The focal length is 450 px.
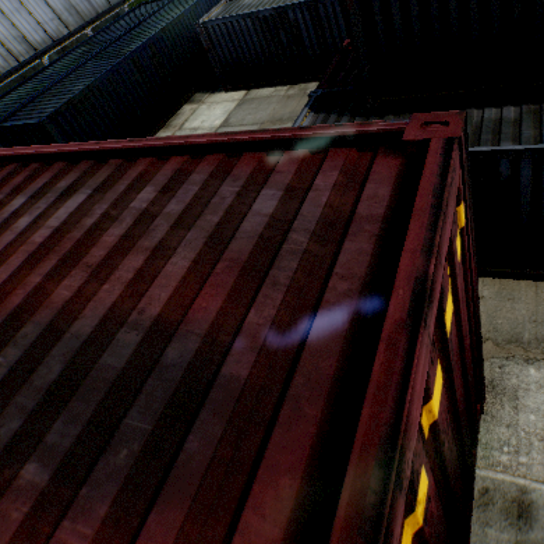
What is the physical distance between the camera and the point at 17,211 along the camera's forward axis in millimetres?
3333

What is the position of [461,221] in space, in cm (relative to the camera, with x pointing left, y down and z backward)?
(-103, -28, -232)

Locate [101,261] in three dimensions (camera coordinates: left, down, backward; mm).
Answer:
(911, -73, -2532)

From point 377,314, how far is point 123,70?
58.4ft

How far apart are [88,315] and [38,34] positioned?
31.7 meters

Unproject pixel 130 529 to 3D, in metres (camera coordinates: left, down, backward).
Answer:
(0.42, 0.78, -1.53)

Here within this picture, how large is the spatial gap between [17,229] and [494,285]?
310 inches

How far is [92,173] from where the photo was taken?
11.1 feet

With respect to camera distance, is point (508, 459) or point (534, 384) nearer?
point (508, 459)

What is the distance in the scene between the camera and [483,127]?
22.5 feet

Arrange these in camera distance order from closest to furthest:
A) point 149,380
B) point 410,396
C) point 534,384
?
point 410,396, point 149,380, point 534,384

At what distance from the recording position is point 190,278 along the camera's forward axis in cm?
221

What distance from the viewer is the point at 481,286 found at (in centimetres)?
833

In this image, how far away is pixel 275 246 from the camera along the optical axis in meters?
2.15

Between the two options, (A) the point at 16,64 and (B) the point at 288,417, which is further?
(A) the point at 16,64

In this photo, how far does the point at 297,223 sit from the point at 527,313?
7.12 meters

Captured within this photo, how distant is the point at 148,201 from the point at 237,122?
14.8 m

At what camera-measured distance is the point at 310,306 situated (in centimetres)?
184

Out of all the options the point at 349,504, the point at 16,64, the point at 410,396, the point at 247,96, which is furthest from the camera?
the point at 16,64

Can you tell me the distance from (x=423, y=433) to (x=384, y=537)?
2.03 feet

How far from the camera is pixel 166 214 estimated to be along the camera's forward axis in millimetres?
2631

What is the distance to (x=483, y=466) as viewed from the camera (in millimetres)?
6505

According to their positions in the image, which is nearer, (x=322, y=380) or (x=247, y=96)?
(x=322, y=380)
